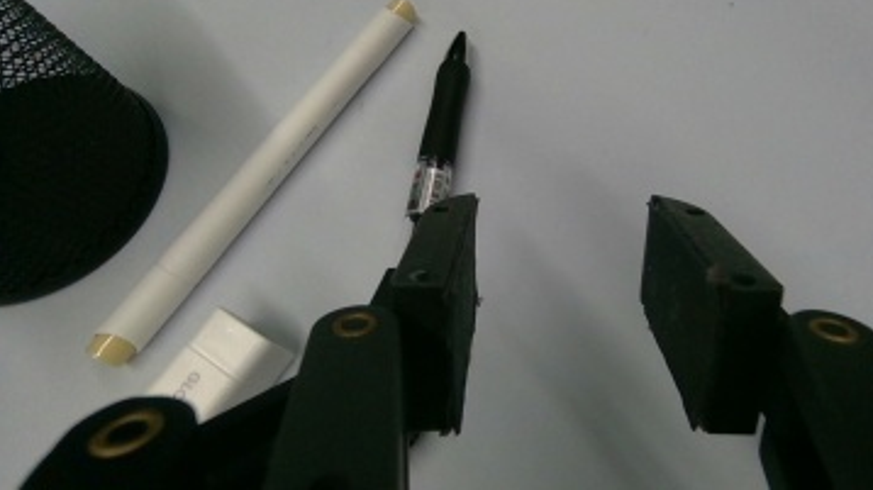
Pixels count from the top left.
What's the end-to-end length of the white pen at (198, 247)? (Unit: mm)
About 147 mm, I think.
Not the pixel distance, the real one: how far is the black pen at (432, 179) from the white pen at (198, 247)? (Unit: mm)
It comes to 72 mm.
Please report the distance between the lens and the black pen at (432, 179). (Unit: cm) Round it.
16 cm, roughly.
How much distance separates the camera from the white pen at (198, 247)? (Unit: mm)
Depth: 156 mm.
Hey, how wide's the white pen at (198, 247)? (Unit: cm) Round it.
Looks like 1 cm.
